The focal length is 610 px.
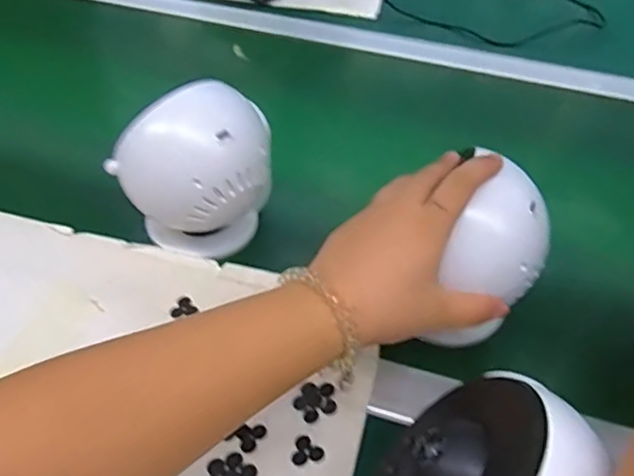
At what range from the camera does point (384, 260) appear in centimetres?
33.0

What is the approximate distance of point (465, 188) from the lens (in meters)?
0.342

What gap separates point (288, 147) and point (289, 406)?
711mm

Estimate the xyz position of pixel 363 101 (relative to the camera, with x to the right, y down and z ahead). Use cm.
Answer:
(7.2, -21.7, 97.7)

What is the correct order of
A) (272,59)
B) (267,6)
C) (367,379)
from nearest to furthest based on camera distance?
1. (367,379)
2. (267,6)
3. (272,59)

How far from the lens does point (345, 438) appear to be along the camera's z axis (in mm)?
364

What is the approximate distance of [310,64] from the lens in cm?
92.7

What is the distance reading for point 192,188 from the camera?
1.318 feet

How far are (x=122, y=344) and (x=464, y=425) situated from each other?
0.515ft

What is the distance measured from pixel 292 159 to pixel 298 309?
0.770 m

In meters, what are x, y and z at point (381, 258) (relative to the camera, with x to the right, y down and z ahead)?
(0.034, 0.011, 0.331)

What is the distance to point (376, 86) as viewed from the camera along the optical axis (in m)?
0.964

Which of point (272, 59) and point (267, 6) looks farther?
point (272, 59)

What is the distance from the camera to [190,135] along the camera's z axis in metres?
0.399

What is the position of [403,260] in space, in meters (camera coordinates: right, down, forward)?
(0.046, 0.012, 0.330)

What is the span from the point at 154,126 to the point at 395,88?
0.625 meters

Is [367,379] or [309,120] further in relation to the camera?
[309,120]

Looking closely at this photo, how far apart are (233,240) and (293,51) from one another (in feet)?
1.676

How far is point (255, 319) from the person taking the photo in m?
0.294

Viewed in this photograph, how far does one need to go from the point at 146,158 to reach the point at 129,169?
18 millimetres

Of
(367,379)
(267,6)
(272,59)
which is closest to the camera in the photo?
(367,379)

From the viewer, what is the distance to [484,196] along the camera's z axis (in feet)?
1.174
